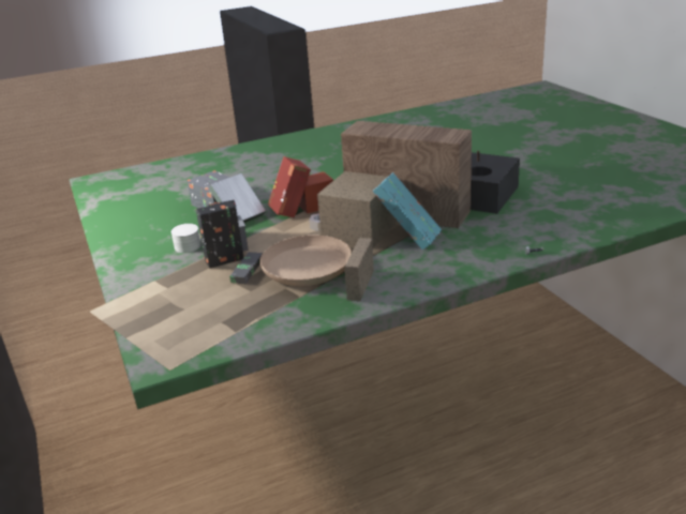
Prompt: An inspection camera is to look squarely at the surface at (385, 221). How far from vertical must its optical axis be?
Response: around 90 degrees

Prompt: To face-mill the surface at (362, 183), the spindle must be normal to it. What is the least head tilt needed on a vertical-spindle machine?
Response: around 0 degrees

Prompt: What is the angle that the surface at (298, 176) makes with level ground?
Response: around 90 degrees

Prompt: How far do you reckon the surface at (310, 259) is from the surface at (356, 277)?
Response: around 141 millimetres

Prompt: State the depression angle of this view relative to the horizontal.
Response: around 29 degrees

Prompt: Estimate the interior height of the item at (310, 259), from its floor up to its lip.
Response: around 16 millimetres

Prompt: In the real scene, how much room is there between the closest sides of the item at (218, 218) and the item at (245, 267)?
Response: around 7 millimetres

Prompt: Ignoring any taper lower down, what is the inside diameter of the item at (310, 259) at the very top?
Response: around 135 millimetres

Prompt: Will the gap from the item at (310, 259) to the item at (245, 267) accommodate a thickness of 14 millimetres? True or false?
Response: false

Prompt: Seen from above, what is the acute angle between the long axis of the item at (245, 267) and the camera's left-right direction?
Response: around 75 degrees

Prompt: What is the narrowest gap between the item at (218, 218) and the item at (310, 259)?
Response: around 38 millimetres

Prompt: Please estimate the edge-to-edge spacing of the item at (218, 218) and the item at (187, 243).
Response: around 46 millimetres

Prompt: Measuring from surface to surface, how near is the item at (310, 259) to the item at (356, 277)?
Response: around 15 millimetres

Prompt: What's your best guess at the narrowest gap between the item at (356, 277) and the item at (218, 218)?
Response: around 189 millimetres

